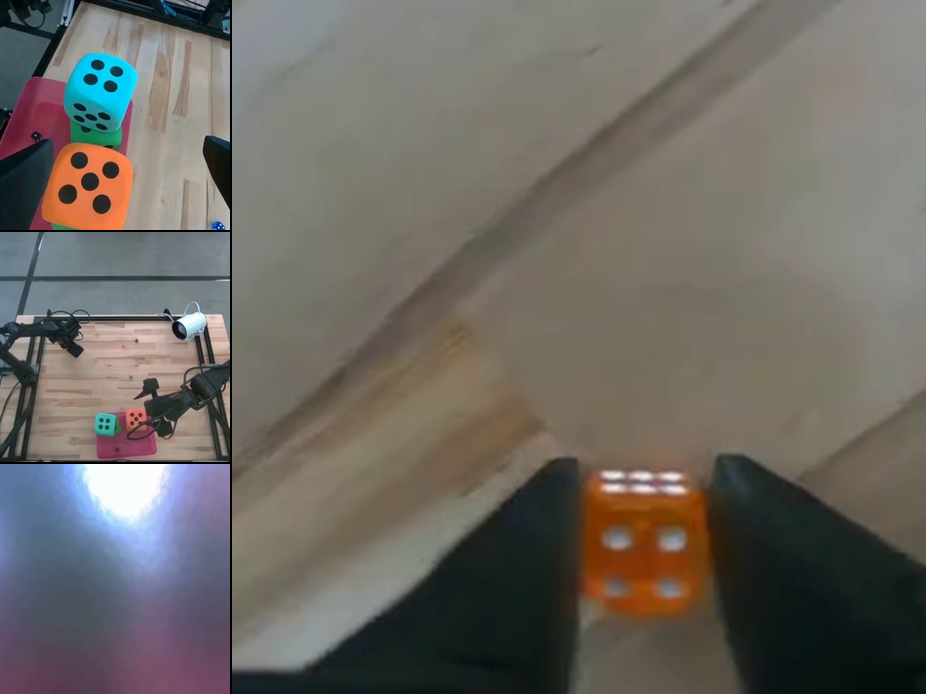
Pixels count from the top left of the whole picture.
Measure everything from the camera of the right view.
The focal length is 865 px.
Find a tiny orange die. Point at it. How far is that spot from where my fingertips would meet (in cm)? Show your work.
Where the fingertips would meet: pixel (651, 487), depth ≈ 11.0 cm
Tiny orange die: pixel (643, 546), depth ≈ 10.0 cm
Forward = object depth − fingertip depth = 10.0 − 11.0 = -1.0 cm
Right of the fingertips ≈ -0.2 cm
Down from the fingertips ≈ 0.5 cm
Distance = √(forward² + right² + down²) = √((-1.0)² + (-0.2)² + 0.5²) = 1.1 cm
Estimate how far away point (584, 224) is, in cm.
10.4
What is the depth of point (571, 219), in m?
0.104
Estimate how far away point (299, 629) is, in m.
0.115
